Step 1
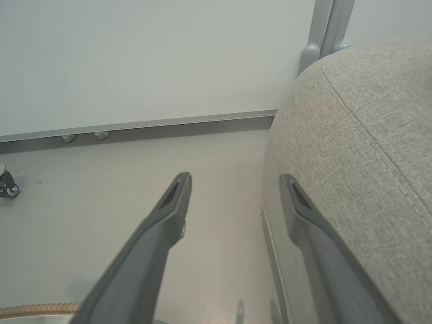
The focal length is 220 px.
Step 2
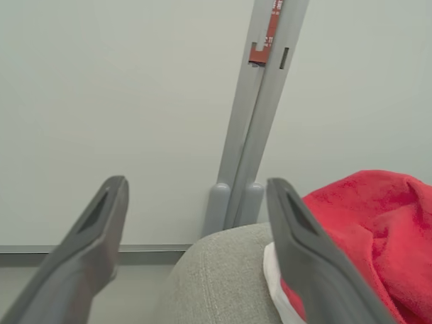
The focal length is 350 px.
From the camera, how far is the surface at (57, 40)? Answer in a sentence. The surface at (57, 40) sits about 17.8 inches away.
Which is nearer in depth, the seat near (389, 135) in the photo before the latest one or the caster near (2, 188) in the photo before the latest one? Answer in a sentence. The nearer one is the seat.
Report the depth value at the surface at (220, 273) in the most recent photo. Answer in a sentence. That's 13.1 inches.
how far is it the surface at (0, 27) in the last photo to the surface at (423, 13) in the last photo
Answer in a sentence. That's roughly 24.4 inches.
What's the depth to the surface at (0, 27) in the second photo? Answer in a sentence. Its depth is about 16.8 inches.
